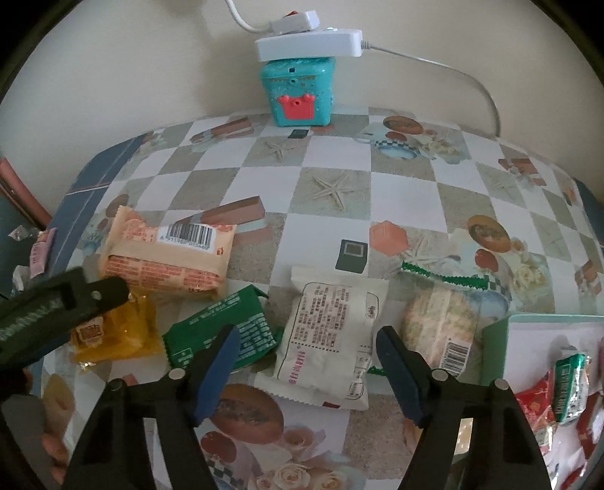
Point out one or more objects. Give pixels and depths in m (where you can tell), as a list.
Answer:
- checkered tablecloth (336,193): 0.197 m
- white power strip (306,44)
- teal box (299,93): 0.209 m

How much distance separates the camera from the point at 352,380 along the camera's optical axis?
11.3 cm

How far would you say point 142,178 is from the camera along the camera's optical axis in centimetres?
25.6

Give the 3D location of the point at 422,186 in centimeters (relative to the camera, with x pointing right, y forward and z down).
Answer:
(11.2, 19.4, -7.6)

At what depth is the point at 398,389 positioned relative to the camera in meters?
0.072

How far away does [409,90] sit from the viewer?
0.233 meters

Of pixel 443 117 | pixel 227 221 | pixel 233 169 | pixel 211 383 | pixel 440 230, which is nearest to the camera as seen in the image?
pixel 211 383

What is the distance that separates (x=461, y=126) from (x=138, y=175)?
48.6 centimetres

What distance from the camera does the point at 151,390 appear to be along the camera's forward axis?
5.6 centimetres

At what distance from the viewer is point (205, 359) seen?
0.245 ft

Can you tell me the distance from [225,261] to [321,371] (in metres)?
0.100

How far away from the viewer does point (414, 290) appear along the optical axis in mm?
151

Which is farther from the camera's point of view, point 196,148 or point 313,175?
point 196,148

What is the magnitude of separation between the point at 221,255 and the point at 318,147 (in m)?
0.161

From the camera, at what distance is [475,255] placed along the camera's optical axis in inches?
6.17

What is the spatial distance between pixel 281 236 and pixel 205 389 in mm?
135

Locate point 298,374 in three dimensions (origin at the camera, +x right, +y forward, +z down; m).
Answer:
(-0.004, 0.117, 0.060)

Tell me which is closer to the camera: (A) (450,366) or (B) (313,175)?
(A) (450,366)
